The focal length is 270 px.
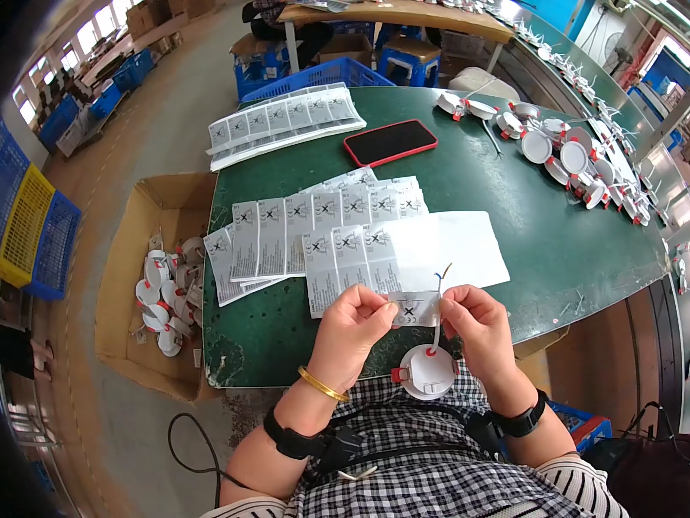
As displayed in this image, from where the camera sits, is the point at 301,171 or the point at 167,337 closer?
the point at 301,171

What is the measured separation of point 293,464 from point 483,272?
0.36 m

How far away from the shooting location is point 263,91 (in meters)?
1.14

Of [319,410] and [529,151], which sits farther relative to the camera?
[529,151]

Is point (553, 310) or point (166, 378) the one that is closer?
point (553, 310)

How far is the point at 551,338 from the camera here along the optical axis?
2.527ft

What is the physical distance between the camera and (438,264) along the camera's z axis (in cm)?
35.9

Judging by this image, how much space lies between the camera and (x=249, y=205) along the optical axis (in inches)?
15.01

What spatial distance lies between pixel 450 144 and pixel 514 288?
0.29 meters

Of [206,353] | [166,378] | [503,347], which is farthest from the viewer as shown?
[166,378]

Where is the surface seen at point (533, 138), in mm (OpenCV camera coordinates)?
(383, -257, 406)

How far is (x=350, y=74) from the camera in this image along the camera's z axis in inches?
49.27

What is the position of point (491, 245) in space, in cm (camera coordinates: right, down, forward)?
(22.8, -2.1, 36.7)

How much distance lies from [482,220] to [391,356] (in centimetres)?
25.7

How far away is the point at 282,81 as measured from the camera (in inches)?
46.25

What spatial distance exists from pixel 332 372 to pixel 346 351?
0.087ft

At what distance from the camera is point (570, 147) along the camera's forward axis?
1.210 ft

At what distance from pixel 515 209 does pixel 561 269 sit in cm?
14.0

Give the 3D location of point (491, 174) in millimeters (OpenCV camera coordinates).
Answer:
(271, -161, 422)

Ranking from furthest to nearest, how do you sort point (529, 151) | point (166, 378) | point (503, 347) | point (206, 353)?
point (166, 378)
point (529, 151)
point (206, 353)
point (503, 347)

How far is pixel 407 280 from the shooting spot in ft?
1.16

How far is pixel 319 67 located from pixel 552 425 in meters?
1.69

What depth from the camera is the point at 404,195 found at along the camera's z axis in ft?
1.29
